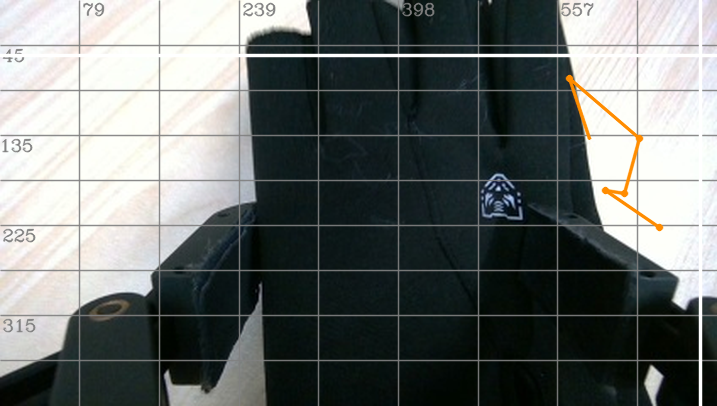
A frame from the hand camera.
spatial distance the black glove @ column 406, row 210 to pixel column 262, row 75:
0.06m.
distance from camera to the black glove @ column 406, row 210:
0.10m.
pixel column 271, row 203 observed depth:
0.10m.
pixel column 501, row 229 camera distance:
0.10m.
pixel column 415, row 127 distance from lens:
0.10m.
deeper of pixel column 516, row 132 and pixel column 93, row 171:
Pixel column 93, row 171.
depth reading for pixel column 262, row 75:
0.10m.
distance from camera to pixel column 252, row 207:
0.09m.
